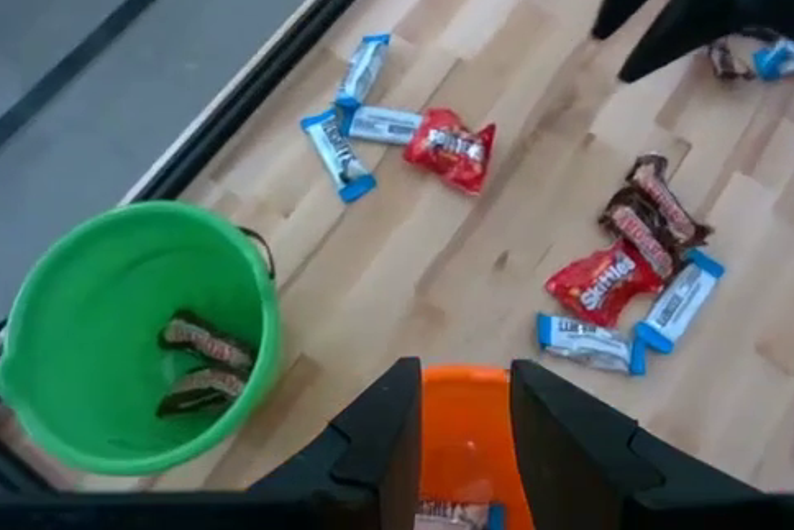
In the real world, how wide is the green bucket?
=> 16.9 cm or so.
